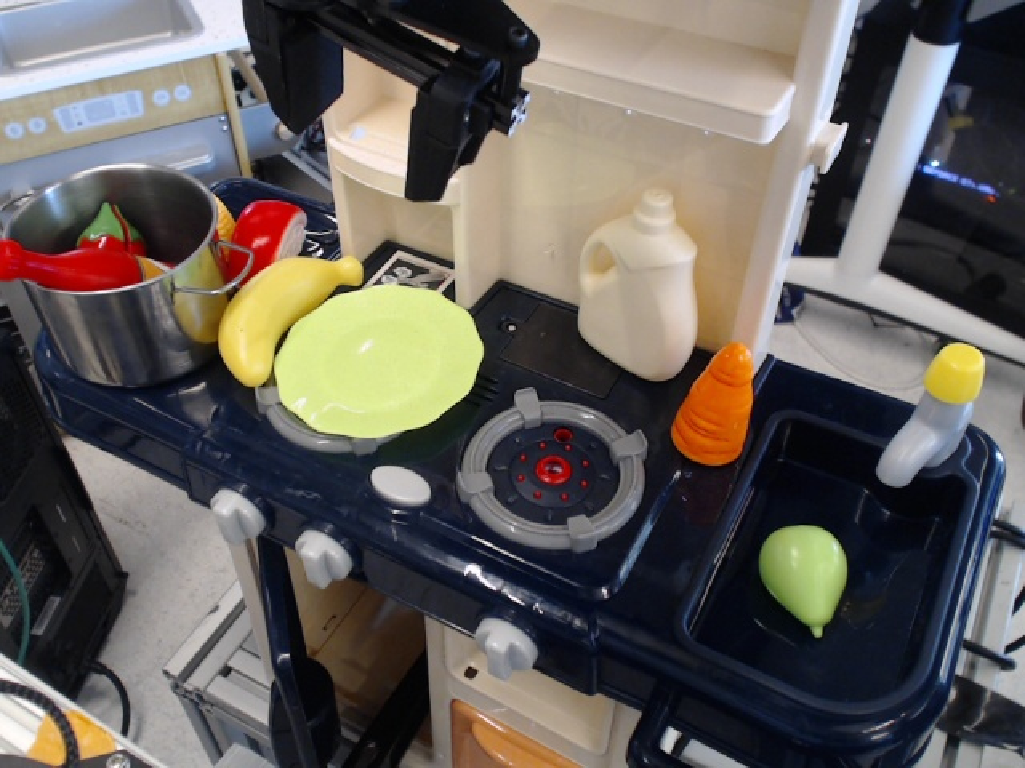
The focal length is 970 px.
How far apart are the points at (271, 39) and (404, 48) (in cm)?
4.2
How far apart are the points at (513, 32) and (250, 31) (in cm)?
8.5
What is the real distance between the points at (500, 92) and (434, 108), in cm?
1.9
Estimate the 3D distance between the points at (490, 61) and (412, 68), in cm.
2.4
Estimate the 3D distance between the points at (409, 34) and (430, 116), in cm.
2.7
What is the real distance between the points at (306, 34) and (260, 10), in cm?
1.9
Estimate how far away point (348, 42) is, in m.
0.284
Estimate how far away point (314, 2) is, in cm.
28.2
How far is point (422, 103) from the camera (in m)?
0.271
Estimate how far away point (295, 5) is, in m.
0.284
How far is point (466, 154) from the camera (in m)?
0.312
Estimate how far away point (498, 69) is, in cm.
27.7
